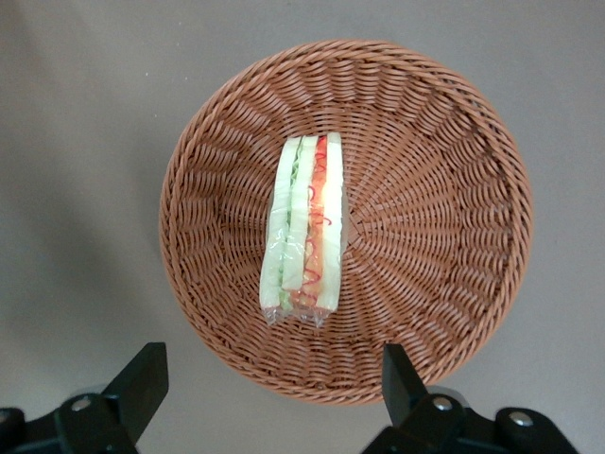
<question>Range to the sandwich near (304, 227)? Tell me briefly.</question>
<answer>Close to 246 millimeters.</answer>
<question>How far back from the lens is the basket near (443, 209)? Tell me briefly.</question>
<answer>Roughly 319 millimeters.</answer>
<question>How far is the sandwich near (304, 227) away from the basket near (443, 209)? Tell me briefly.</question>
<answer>Around 143 millimeters.</answer>
